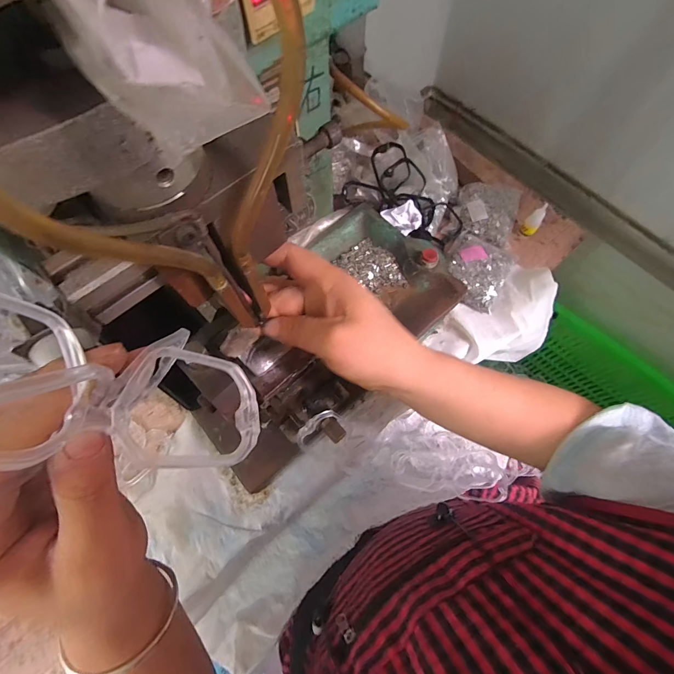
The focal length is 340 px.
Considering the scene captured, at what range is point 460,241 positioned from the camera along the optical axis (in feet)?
1.978

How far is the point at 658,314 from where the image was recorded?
4.170 ft

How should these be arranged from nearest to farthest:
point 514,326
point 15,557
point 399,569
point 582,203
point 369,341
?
point 15,557 → point 369,341 → point 399,569 → point 514,326 → point 582,203

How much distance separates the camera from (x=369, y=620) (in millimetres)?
263

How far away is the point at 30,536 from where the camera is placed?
142 millimetres

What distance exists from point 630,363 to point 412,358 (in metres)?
1.600

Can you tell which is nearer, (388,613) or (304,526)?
(388,613)

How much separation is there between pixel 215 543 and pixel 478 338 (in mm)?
442

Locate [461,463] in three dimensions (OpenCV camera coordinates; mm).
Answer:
(197, 201, 540)

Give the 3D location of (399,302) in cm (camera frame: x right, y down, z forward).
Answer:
(8.6, -4.8, 46.5)

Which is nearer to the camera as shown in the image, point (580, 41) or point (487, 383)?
point (487, 383)

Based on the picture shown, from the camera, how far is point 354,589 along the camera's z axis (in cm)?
30.9

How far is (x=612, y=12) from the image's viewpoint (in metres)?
1.019

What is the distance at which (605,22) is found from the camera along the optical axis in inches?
42.52

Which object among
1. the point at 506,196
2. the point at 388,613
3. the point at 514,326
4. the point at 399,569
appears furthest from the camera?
the point at 506,196

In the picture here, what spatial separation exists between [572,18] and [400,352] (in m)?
1.678

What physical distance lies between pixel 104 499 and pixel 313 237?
1.325 ft

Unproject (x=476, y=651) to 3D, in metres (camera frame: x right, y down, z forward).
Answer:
(0.082, 0.186, 0.201)

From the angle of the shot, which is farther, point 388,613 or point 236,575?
point 236,575

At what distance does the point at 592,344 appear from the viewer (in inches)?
58.08

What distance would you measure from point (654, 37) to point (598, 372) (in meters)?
1.180

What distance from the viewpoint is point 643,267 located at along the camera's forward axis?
1461mm

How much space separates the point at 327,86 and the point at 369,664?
47.6cm
